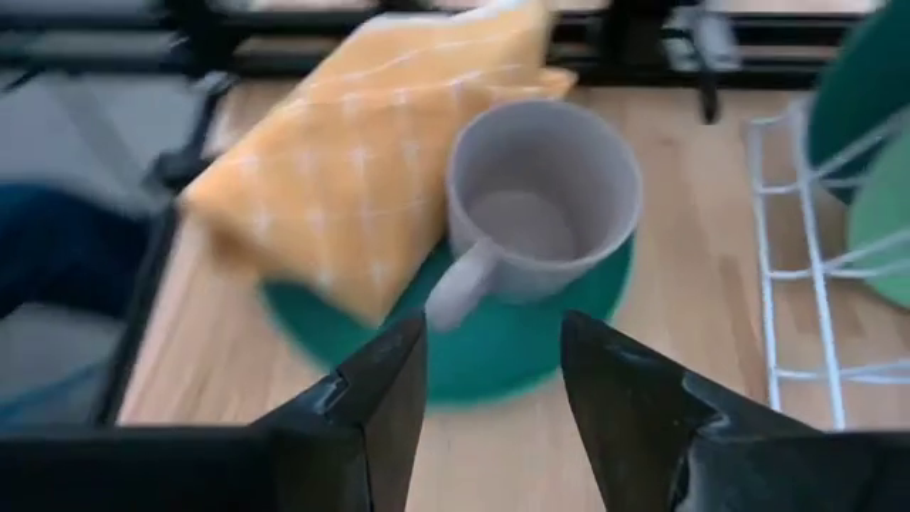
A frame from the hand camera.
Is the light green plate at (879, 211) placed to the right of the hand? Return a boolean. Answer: True
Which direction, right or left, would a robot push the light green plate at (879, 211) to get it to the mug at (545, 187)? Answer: Left
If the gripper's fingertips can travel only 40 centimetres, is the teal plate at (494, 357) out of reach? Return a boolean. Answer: False
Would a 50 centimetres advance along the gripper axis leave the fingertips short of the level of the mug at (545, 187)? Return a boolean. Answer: False
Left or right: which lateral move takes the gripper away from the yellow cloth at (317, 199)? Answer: Right
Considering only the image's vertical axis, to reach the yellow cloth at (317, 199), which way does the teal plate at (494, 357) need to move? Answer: Up
